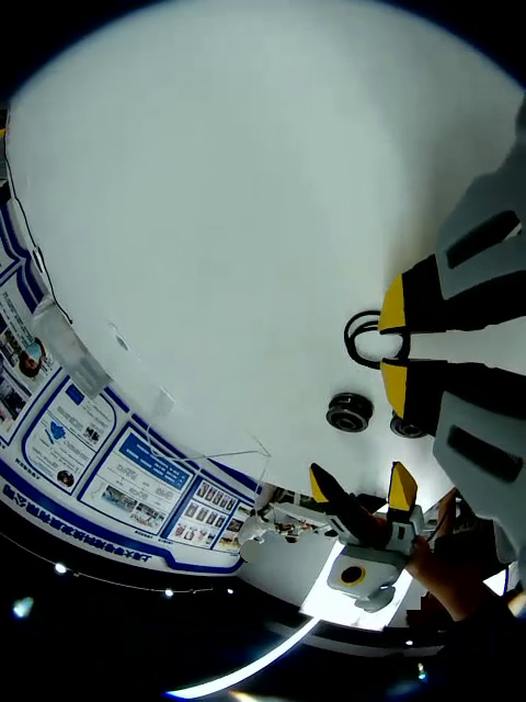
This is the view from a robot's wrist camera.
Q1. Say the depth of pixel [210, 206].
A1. approx. 128 millimeters

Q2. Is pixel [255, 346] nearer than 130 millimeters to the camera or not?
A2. no

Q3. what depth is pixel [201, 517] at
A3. approx. 2435 millimeters

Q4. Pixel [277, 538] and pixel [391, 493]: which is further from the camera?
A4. pixel [277, 538]

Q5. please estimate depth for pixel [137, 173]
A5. approx. 124 millimeters

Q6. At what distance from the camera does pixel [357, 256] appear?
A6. approx. 114 millimeters

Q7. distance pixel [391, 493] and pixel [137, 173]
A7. approx. 333 millimeters

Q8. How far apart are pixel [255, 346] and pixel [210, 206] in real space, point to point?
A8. approx. 124 millimeters

